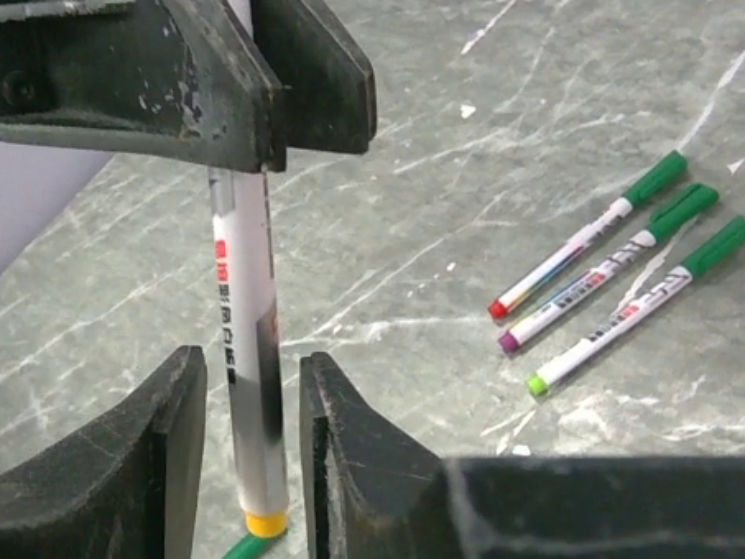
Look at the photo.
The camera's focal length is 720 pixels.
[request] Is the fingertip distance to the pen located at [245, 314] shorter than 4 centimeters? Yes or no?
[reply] Yes
